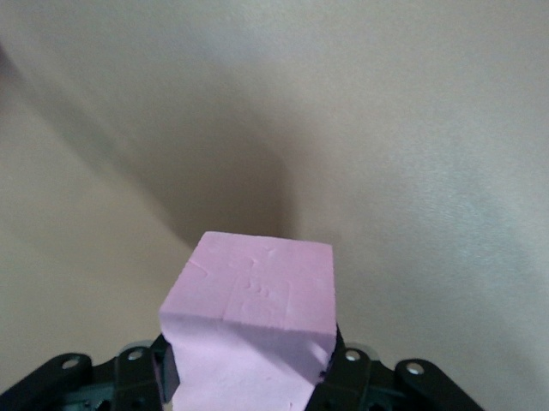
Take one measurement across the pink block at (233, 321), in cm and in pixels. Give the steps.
Actual size ≈ 6.2 cm
Opposite edges: (160, 321), (335, 321)
Apparent size = 335 - 160 = 175 px
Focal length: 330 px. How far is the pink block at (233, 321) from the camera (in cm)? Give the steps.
Distance from the camera = focal length · actual size / apparent size = 330 · 6.2 / 175 = 11.7 cm
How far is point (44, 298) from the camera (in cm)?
26.5
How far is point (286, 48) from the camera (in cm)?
16.7
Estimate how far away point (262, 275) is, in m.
0.138
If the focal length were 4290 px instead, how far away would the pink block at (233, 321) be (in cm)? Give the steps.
Distance from the camera = focal length · actual size / apparent size = 4290 · 6.2 / 175 = 152.0 cm
